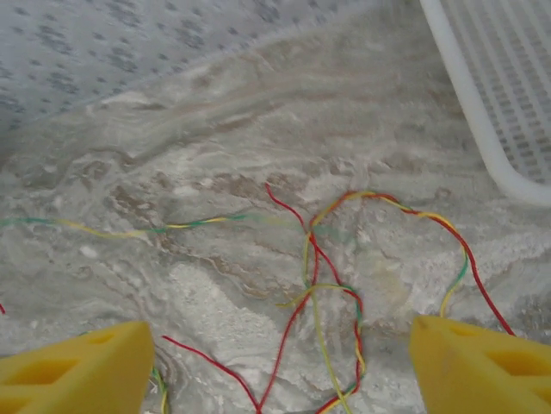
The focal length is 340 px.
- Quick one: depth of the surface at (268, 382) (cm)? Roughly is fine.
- Approx. 32 cm
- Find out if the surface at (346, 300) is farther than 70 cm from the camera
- No
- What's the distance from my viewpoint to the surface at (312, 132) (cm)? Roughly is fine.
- Approx. 40 cm
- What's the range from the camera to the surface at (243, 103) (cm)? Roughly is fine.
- Approx. 44 cm
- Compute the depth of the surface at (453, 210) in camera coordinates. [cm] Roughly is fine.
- Approx. 32 cm
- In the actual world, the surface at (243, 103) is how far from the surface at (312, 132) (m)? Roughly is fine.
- Approx. 0.11 m
